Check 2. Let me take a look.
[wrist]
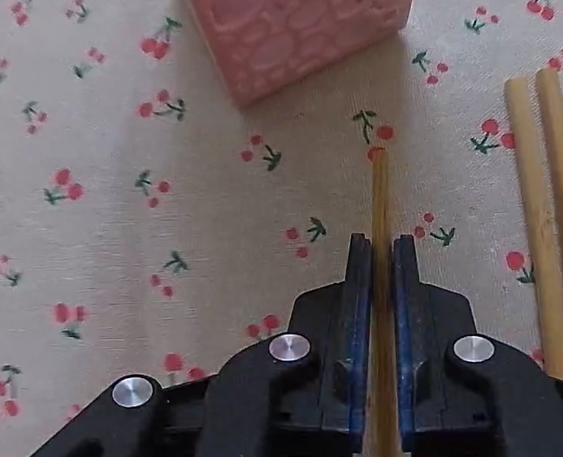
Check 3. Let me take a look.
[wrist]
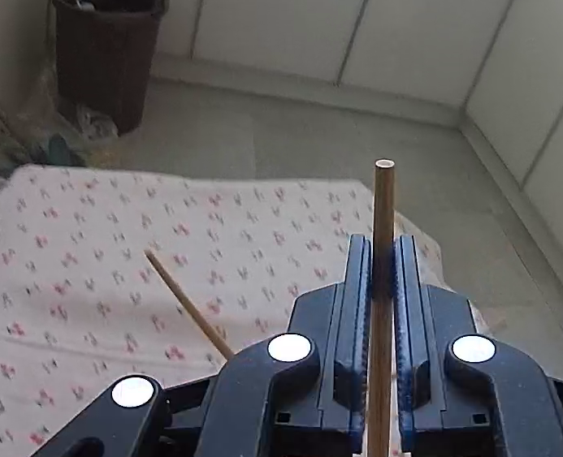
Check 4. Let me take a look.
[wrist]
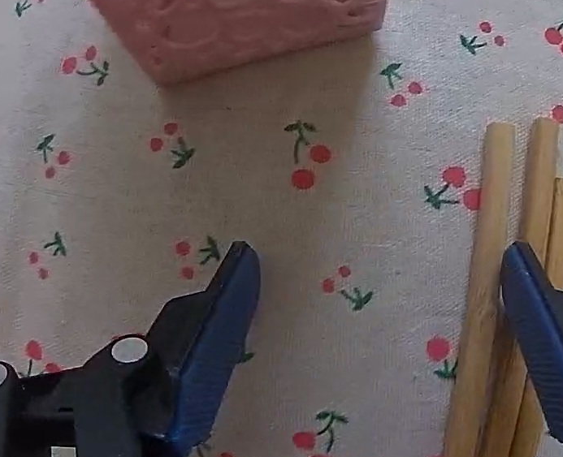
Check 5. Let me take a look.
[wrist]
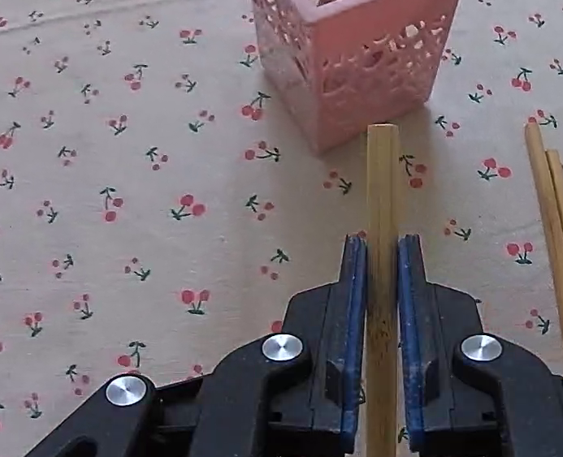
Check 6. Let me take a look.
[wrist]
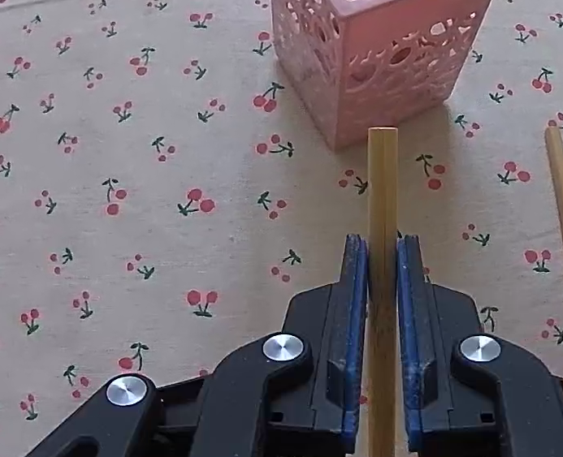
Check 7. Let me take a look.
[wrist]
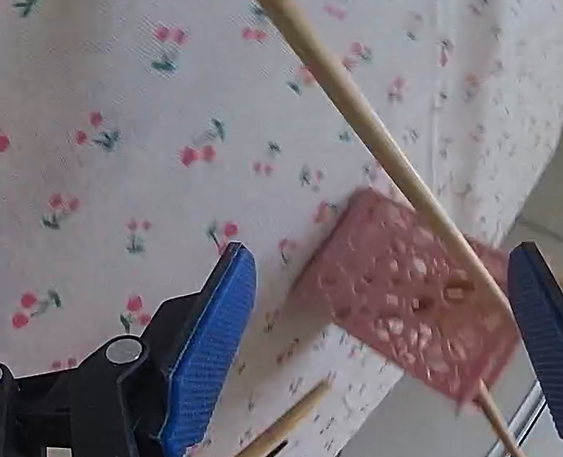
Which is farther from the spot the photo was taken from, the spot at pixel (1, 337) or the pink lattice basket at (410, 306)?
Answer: the pink lattice basket at (410, 306)
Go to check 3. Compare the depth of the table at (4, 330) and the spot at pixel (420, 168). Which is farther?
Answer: The spot at pixel (420, 168) is further.
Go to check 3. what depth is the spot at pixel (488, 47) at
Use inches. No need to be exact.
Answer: 50 inches, roughly.
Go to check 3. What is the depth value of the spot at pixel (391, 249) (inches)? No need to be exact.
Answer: About 5 inches.
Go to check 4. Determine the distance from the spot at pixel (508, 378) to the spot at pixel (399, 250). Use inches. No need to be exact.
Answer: Close to 2 inches.
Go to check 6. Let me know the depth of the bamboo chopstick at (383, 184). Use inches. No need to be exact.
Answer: It's roughly 5 inches from the lens.
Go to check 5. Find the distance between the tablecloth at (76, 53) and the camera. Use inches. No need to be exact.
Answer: 11 inches.
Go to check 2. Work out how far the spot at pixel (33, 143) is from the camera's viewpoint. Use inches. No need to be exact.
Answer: I'd estimate 7 inches.
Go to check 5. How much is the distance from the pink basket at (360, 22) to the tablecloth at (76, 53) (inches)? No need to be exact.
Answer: Estimated: 8 inches.
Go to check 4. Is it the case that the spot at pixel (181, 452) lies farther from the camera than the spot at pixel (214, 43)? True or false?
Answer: False.
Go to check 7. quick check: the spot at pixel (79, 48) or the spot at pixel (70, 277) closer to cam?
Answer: That's the spot at pixel (79, 48).
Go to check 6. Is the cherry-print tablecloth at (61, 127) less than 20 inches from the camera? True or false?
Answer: True.
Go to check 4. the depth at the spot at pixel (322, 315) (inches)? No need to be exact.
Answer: Around 5 inches.
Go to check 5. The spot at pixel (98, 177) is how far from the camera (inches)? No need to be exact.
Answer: That's 10 inches.
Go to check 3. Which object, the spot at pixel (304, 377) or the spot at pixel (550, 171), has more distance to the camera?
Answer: The spot at pixel (550, 171), I'd say.
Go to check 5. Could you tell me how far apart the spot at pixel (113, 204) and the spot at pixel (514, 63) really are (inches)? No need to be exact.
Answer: Around 9 inches, point to point.
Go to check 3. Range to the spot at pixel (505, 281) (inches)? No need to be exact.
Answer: It's roughly 40 inches from the lens.
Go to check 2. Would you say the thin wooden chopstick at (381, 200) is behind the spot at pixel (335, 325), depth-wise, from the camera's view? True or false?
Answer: True.
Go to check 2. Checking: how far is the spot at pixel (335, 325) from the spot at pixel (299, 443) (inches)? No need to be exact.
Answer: About 1 inch apart.
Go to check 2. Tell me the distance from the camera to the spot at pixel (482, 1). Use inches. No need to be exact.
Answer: Roughly 7 inches from the viewpoint.
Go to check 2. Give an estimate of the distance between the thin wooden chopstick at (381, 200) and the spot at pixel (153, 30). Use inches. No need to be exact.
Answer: ~4 inches
